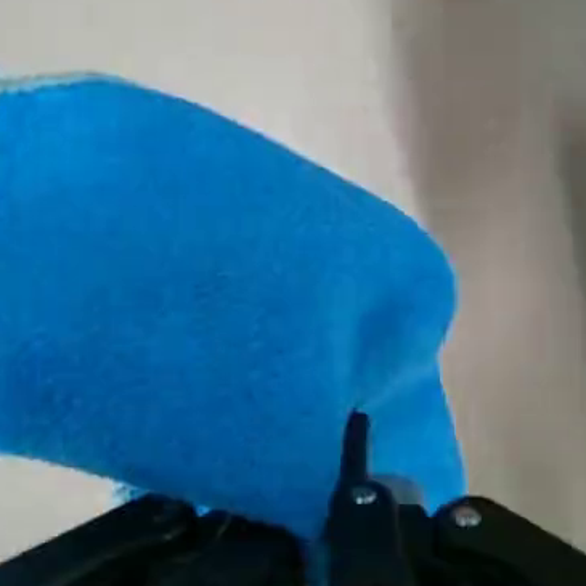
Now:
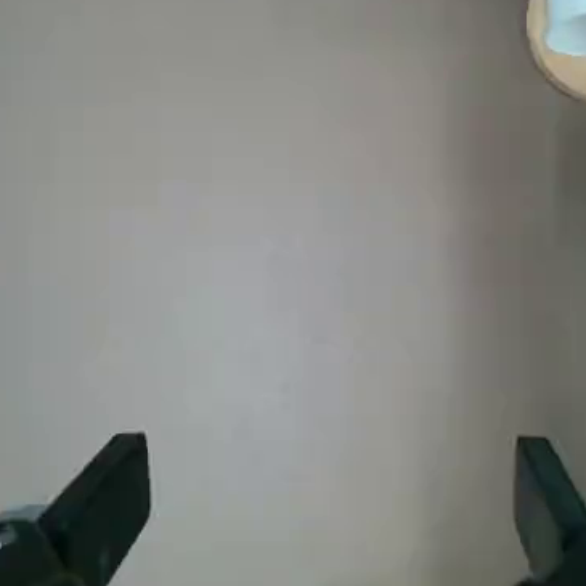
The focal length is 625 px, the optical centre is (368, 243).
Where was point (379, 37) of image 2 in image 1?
out of view
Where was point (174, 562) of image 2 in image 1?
[42, 510]
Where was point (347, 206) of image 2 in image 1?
[56, 18]
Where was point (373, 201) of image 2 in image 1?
[88, 0]
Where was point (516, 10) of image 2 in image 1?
out of view
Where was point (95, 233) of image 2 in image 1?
out of view
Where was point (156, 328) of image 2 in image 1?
out of view
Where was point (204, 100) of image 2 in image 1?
out of view
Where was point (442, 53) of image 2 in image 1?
out of view
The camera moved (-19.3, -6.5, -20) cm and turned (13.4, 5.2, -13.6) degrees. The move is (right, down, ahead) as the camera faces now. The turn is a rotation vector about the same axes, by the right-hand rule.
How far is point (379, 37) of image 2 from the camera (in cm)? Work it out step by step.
Match in image 1: out of view, so can't triangulate
Depth: about 60.1 cm
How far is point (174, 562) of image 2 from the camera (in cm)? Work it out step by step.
Match in image 1: (42, 510)
Lens distortion: small
Corrected for the turn = (42, 510) rotated by (-13.4, -5.2, 13.6) degrees = (-169, 614)
Shift in x = -169 - 174 = -343 px
Pixels from centre = -169 - 368 = -537 px
Depth = (focal length * move right - pixels from centre * move ahead) / shift = (625 * (-19.3) - (-537) * (-20)) / (-343) = (-12062.5 - 10740) / (-343) = -22802.5 / (-343) = 66.5 cm
